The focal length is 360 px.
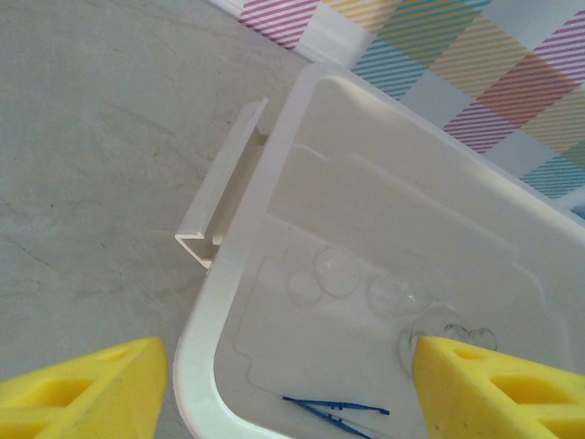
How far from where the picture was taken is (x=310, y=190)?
0.34 m

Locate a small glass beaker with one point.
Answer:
(445, 321)

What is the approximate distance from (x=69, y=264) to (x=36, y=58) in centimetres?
21.4

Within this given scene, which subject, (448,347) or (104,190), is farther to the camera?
(104,190)

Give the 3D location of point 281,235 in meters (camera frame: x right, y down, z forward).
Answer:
(-0.006, 0.015, 0.371)

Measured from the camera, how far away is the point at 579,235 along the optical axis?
0.29 meters

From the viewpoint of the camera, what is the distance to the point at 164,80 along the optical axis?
0.40m

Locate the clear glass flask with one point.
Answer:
(337, 272)

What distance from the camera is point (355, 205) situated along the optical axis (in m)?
0.34

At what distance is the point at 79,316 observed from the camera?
0.27 m

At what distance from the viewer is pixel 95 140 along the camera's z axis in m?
0.34

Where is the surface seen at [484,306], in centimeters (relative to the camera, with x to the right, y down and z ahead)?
(20.8, 9.0, 37.4)

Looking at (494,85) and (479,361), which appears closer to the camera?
(479,361)

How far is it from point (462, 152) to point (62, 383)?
276mm

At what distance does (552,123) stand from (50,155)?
63.4 centimetres

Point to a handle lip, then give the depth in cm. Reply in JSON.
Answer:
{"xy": [223, 187], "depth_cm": 16.8}

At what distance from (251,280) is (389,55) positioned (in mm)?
369

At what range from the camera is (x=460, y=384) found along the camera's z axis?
0.07 metres

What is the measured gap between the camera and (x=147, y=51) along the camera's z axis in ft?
1.33
